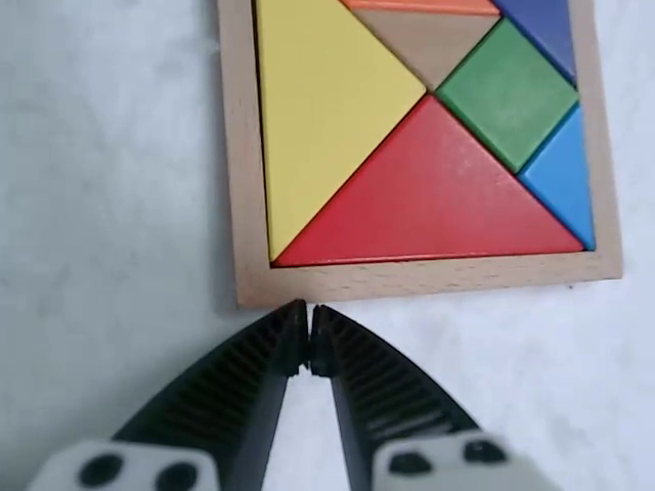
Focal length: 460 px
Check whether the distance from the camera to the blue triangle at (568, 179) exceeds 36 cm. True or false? false
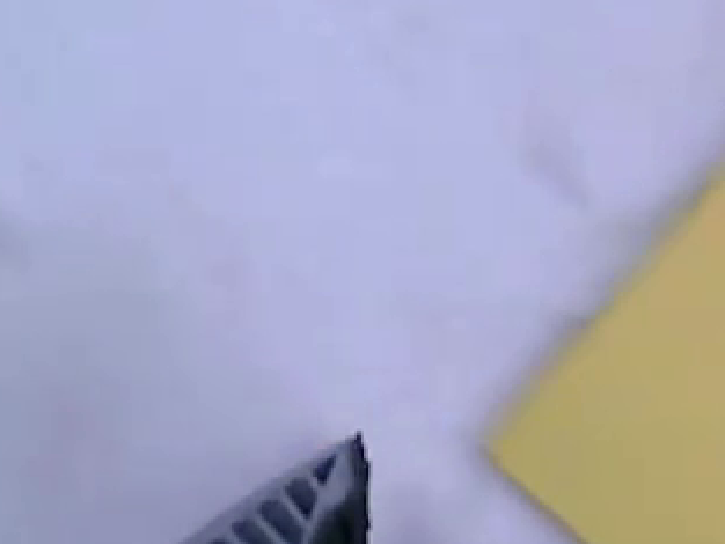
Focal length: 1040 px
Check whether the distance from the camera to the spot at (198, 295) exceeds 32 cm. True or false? false
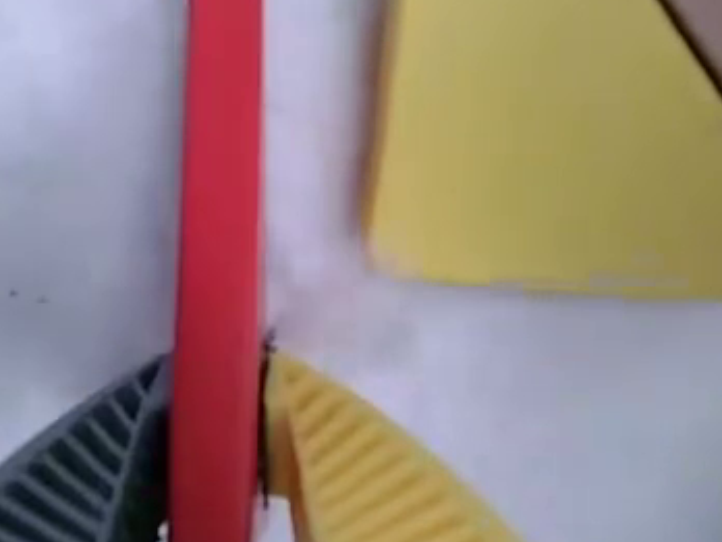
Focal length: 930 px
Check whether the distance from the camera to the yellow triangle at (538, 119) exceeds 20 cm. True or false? false
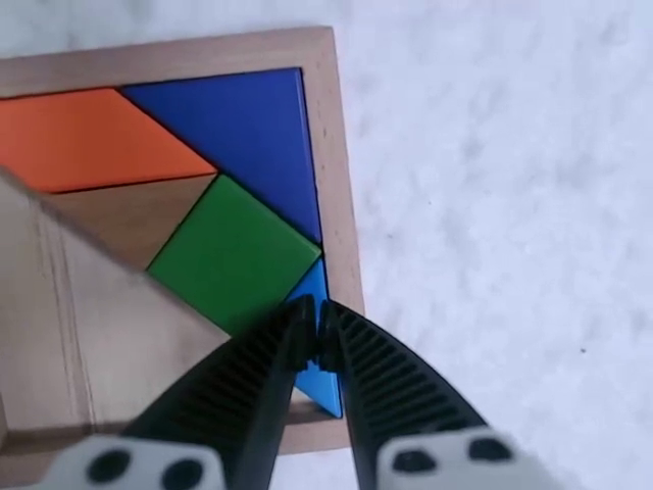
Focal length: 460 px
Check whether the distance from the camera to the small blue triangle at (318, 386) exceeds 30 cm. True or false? false
